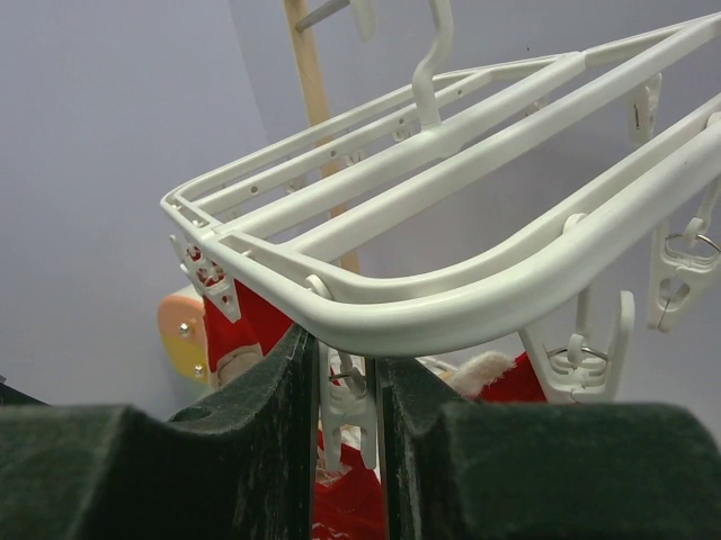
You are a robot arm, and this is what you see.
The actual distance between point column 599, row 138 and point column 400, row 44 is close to 0.28 metres.
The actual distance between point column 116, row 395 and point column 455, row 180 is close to 0.79 metres.
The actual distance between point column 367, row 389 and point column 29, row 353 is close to 0.75 metres.
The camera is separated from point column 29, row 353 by 0.67 metres.
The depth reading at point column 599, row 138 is 0.45 metres.
